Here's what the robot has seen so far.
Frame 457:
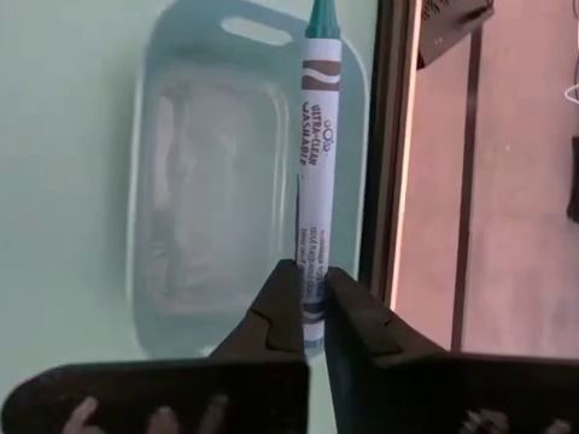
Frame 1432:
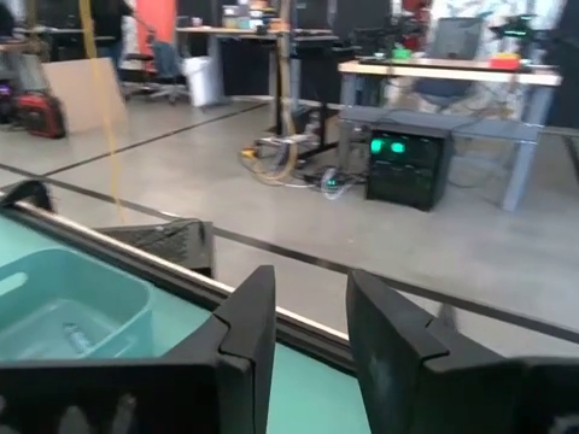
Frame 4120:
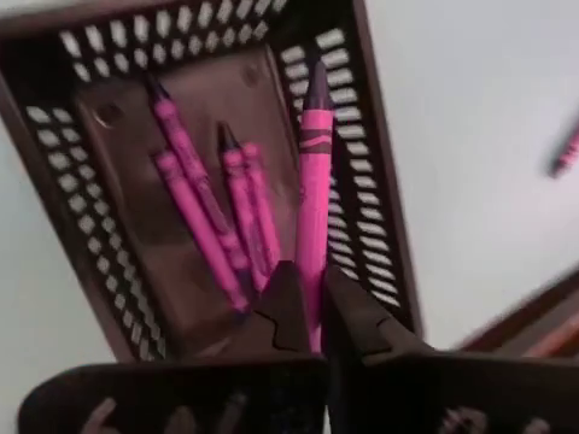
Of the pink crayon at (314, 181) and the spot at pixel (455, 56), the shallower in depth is the pink crayon at (314, 181).
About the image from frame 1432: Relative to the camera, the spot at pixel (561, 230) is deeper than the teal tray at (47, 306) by 1.85 m.
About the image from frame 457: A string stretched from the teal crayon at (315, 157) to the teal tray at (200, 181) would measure 0.13 m.
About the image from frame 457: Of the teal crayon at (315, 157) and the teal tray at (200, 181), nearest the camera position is the teal crayon.
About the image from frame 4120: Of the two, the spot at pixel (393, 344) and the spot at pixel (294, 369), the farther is the spot at pixel (393, 344).
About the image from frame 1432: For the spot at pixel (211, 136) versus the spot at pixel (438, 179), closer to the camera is the spot at pixel (438, 179).
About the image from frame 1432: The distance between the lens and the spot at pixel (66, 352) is 0.32 m.
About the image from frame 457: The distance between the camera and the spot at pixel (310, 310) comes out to 0.10 m.
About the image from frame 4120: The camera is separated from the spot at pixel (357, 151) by 0.16 m.
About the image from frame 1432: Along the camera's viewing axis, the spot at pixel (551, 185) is 2.82 m out.
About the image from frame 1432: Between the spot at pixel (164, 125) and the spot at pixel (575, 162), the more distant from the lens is the spot at pixel (164, 125).
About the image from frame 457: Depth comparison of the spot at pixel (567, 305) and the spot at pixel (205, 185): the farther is the spot at pixel (567, 305).
